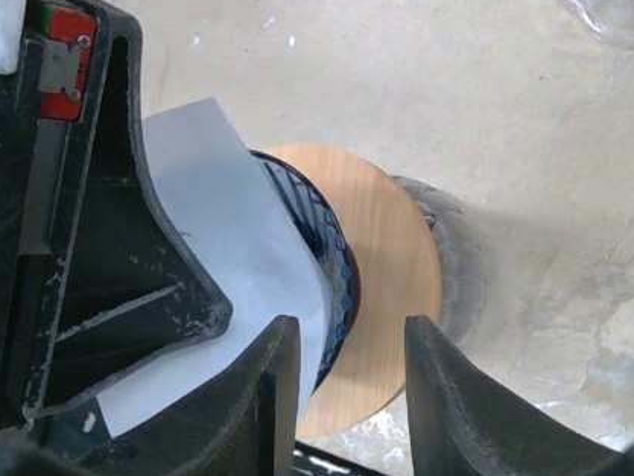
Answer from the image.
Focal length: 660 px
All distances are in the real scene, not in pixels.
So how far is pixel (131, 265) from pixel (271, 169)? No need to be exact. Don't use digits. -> sixty-one millimetres
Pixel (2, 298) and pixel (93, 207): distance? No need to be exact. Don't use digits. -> thirty-eight millimetres
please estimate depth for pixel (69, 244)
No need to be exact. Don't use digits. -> one hundred forty millimetres
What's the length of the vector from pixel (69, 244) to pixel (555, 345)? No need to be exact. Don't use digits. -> two hundred fifty-six millimetres
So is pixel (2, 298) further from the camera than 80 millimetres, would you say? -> yep
